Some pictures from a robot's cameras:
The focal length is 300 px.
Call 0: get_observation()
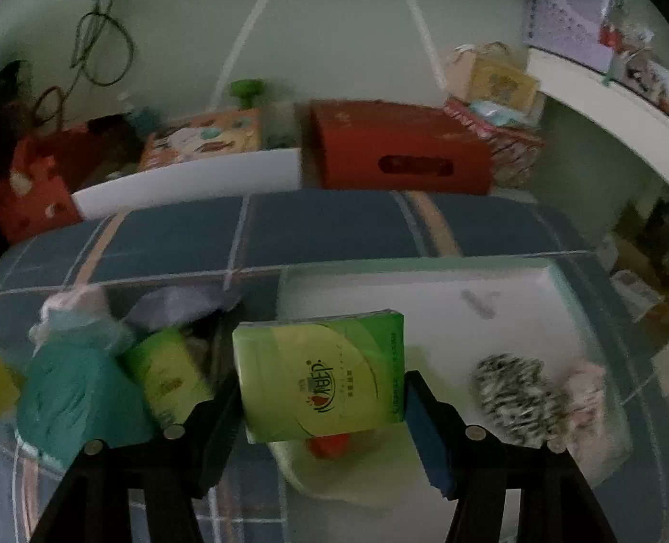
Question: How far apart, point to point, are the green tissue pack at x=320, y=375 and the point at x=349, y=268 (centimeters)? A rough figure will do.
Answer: 16

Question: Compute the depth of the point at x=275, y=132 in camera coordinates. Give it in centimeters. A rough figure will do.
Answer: 63

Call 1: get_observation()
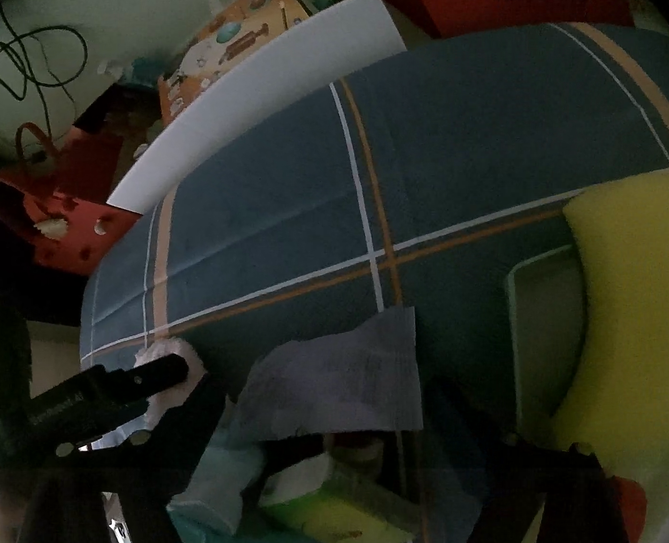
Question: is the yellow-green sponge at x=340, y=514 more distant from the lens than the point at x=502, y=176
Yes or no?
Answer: no

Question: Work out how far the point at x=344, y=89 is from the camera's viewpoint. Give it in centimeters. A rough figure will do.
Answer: 19

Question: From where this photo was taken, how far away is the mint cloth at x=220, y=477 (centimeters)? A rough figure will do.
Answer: 10

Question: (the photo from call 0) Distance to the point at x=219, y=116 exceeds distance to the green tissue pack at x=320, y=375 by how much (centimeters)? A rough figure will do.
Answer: 39

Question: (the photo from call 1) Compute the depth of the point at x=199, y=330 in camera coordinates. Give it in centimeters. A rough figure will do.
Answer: 20

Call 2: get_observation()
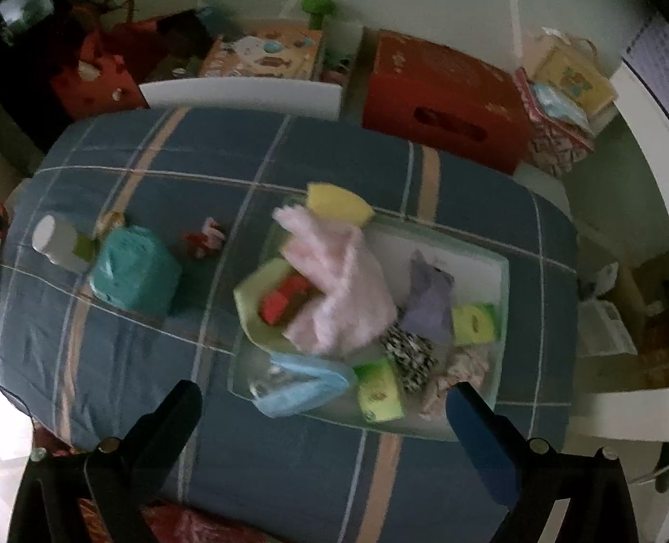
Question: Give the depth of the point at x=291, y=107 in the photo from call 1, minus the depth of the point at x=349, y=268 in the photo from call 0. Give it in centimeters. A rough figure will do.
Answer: -4

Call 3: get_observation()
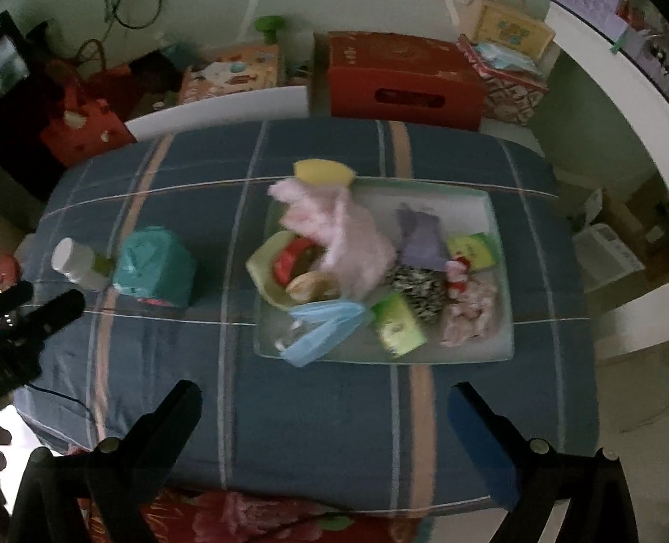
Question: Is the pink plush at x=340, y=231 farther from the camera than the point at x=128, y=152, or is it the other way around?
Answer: point at x=128, y=152

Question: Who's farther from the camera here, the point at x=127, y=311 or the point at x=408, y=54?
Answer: point at x=408, y=54

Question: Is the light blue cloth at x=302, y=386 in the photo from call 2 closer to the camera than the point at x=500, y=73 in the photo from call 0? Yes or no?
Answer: yes

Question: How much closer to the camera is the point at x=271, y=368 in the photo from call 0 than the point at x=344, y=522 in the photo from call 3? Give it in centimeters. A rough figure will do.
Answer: 13

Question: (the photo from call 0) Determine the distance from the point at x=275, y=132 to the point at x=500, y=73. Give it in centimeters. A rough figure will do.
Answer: 55

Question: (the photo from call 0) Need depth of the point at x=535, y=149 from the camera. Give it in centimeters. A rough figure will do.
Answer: 54

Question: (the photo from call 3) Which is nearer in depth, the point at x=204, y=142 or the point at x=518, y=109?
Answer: point at x=204, y=142

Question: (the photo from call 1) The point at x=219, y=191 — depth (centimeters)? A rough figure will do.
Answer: 23

